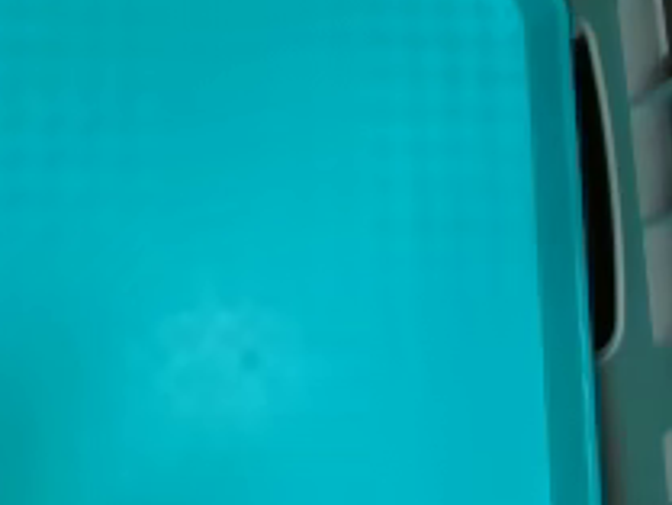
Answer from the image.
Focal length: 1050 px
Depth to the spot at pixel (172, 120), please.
About 18.6 inches
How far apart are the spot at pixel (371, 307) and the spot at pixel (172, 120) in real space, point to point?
About 4.9 inches
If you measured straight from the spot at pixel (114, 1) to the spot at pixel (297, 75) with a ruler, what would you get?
About 3.6 inches
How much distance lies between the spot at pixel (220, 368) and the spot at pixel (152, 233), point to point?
About 2.6 inches
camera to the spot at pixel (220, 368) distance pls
About 18.0 inches
